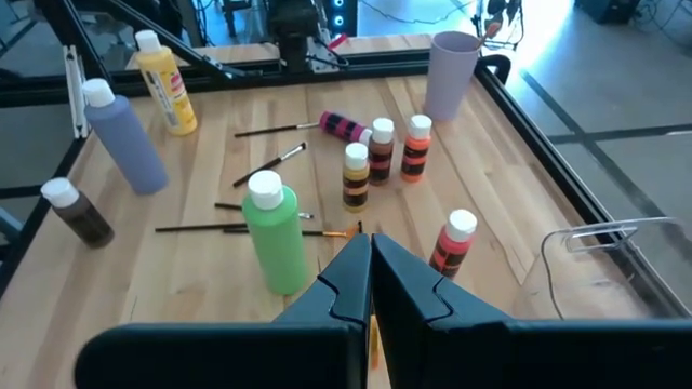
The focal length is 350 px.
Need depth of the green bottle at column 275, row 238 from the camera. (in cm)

31.7cm.

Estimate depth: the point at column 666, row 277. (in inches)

16.3in.

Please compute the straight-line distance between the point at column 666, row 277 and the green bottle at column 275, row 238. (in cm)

46.0cm.

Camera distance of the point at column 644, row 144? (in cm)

186.6cm.

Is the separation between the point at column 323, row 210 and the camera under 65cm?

Yes.

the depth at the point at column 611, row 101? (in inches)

84.1in.

